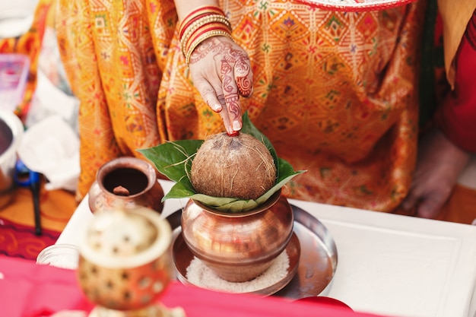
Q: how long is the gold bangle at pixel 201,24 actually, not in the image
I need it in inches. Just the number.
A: 2.7
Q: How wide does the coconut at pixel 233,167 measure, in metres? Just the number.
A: 0.103
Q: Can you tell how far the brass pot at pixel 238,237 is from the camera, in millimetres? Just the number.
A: 1068
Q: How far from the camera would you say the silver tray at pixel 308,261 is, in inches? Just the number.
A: 47.1
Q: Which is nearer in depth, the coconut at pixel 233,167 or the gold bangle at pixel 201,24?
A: coconut
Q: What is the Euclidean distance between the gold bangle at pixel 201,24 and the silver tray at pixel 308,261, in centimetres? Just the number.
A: 36.9
